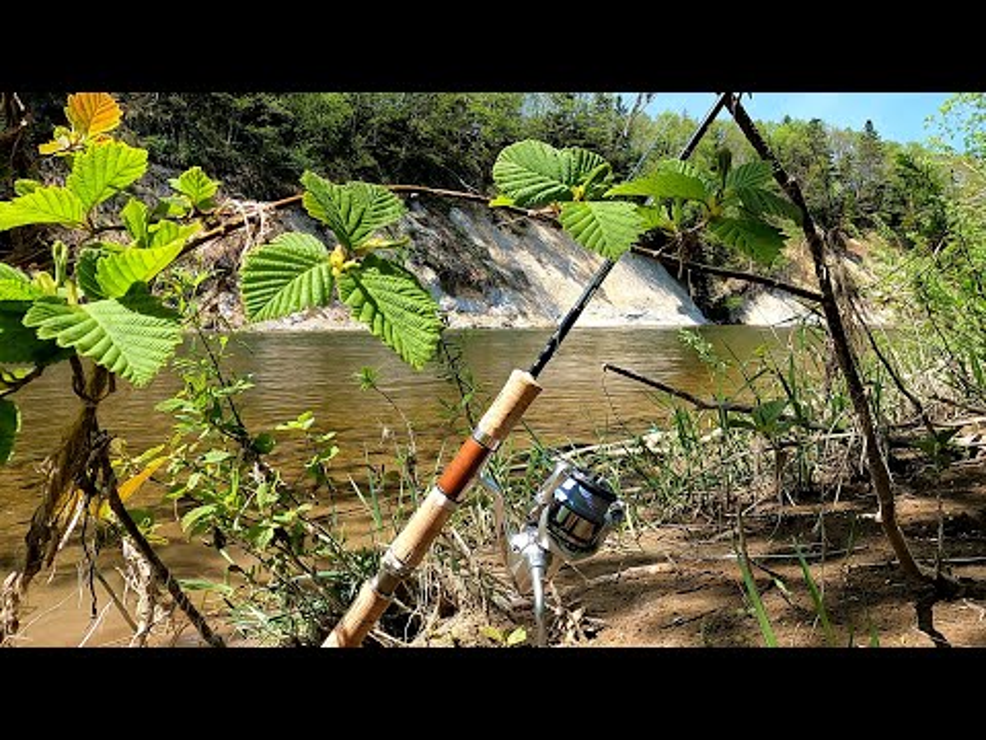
the twig @ column 707, row 403 physical width - 0.01 metres.
